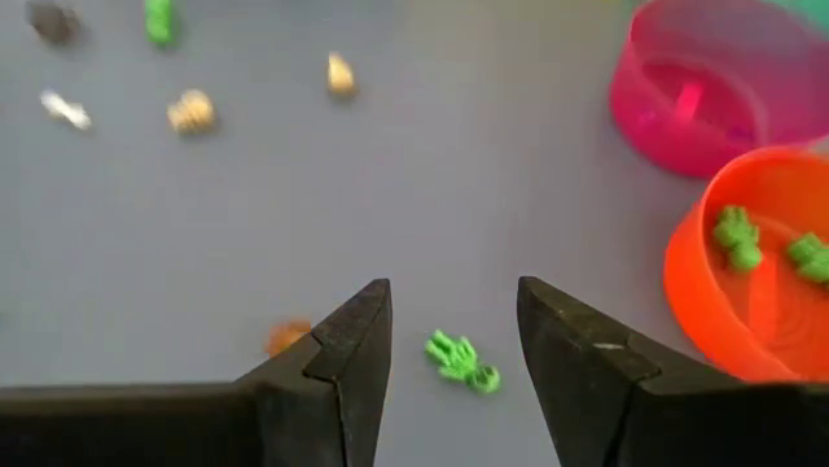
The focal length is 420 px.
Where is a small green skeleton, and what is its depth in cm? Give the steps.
Position in the image: (454, 352)
Opposite edges: (432, 334), (488, 392)
Apparent span = √((488 - 432)² + (392 - 334)²) = 81 px
Actual span ≈ 3.4 cm
Distance = focal length · actual span / apparent span = 420 · 3.4 / 81 = 17.6 cm
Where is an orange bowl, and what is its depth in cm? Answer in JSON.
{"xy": [753, 317], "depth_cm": 20.7}
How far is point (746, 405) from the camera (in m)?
0.04
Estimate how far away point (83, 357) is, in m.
0.19
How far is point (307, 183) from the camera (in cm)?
22.9
